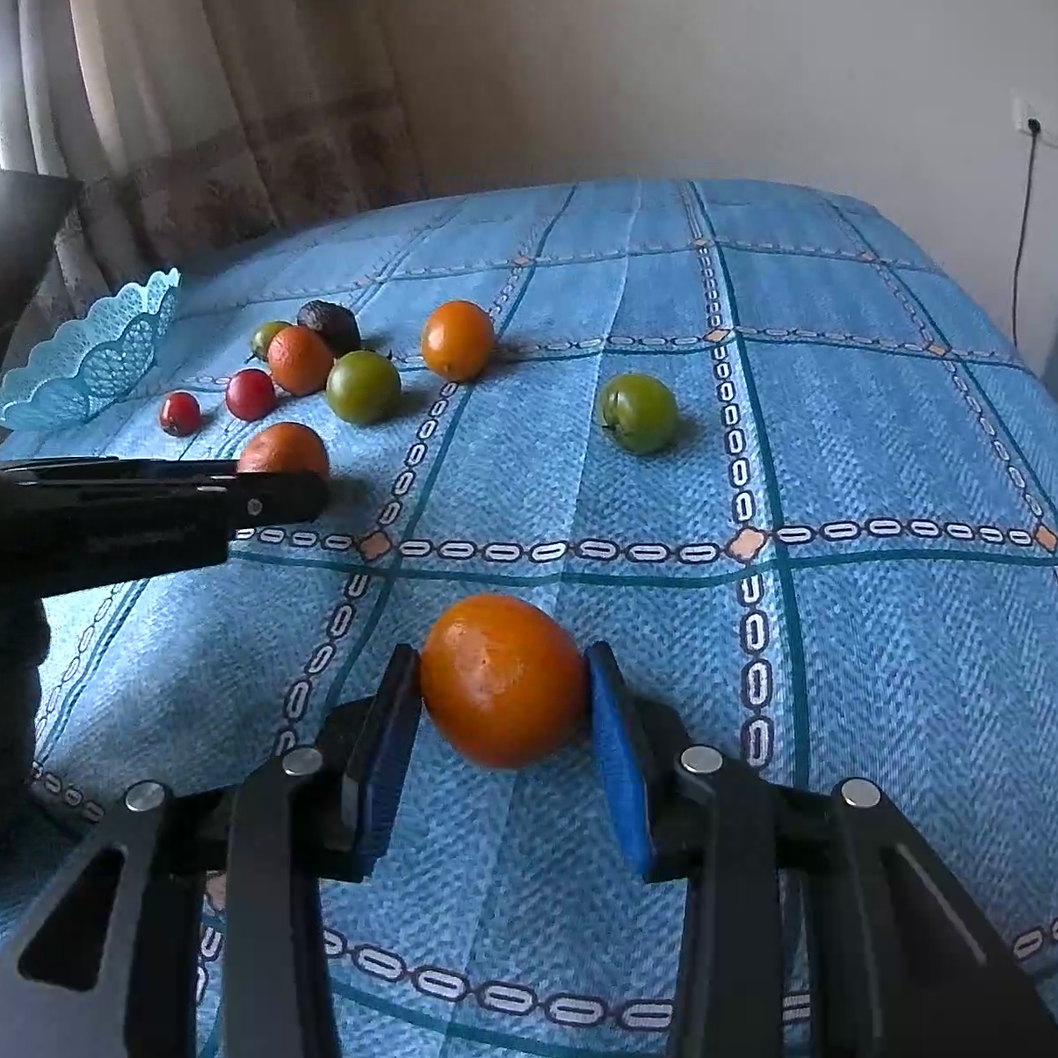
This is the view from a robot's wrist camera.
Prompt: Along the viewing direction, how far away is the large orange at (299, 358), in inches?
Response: In this image, the depth of the large orange at (299, 358) is roughly 10.2 inches.

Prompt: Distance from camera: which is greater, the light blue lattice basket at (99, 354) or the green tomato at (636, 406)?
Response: In terms of distance to the camera, between the light blue lattice basket at (99, 354) and the green tomato at (636, 406) the larger belongs to the light blue lattice basket.

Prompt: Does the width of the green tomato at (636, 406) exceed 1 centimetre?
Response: Yes.

